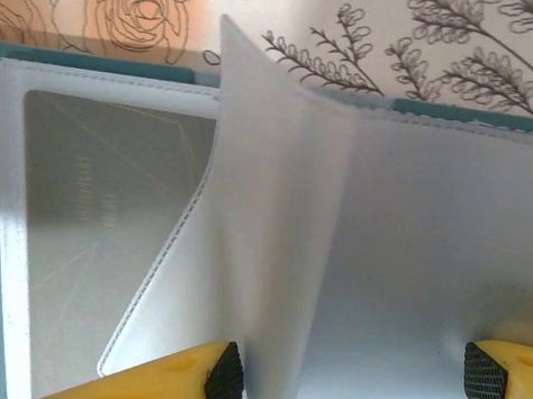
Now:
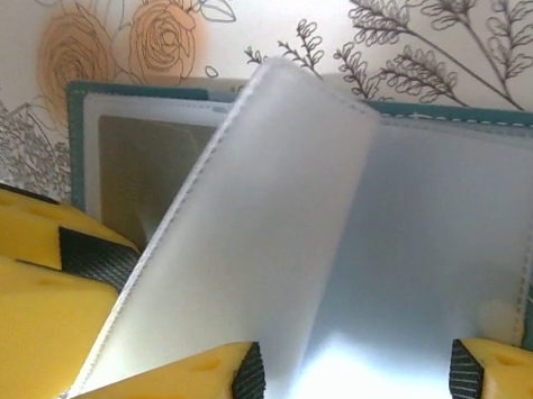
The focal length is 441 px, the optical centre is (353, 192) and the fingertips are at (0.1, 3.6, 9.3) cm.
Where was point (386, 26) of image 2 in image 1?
[454, 22]
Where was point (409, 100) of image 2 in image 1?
[477, 110]
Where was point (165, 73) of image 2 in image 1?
[142, 54]
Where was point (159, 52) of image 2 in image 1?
[132, 26]
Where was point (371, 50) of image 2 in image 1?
[434, 48]
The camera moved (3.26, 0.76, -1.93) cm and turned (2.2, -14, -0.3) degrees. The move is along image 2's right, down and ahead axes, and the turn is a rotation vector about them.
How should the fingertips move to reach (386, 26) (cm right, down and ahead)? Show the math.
In image 1: (454, 22)
Lens distortion: small
Corrected for the turn = (454, 22) rotated by (-2.2, 14, 0.3) degrees = (575, 27)
Disparity in x = 575 − 386 = 189 px
Pixels from centre = 575 − 353 = 222 px
Depth = (focal length × move right − pixels from centre × move ahead) ÷ disparity = (441 × 3.26 − 222 × (-1.93)) ÷ 189 = (1437.66 − (-428.46)) ÷ 189 = 1866.12 ÷ 189 = 9.9 cm
Right of the camera = (x − centre x) × depth ÷ focal length = (386 − 353) × 9.9 ÷ 441 = 0.7 cm
Down from the camera = (y − centre y) × depth ÷ focal length = (26 − 192) × 9.9 ÷ 441 = -3.7 cm
From the fingertips = (right, down, depth) − fingertips = (0.7, -3.7, 9.9) − (0.1, 3.6, 9.3) = (0.6, -7.3, 0.6) cm
Between the fingers? no
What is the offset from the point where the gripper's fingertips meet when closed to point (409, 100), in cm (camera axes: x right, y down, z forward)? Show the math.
In image 1: (477, 110)
Lens distortion: small
Corrected for the turn = (477, 110) rotated by (-2.2, 14, 0.3) degrees = (604, 121)
Disparity in x = 604 − 409 = 195 px
Pixels from centre = 604 − 353 = 251 px
Depth = (focal length × move right − pixels from centre × move ahead) ÷ disparity = (441 × 3.26 − 251 × (-1.93)) ÷ 195 = (1437.66 − (-484.43)) ÷ 195 = 1922.09 ÷ 195 = 9.9 cm
Right of the camera = (x − centre x) × depth ÷ focal length = (409 − 353) × 9.9 ÷ 441 = 1.3 cm
Down from the camera = (y − centre y) × depth ÷ focal length = (100 − 192) × 9.9 ÷ 441 = -2.1 cm
From the fingertips = (right, down, depth) − fingertips = (1.3, -2.1, 9.9) − (0.1, 3.6, 9.3) = (1.2, -5.7, 0.6) cm
Between the fingers? no
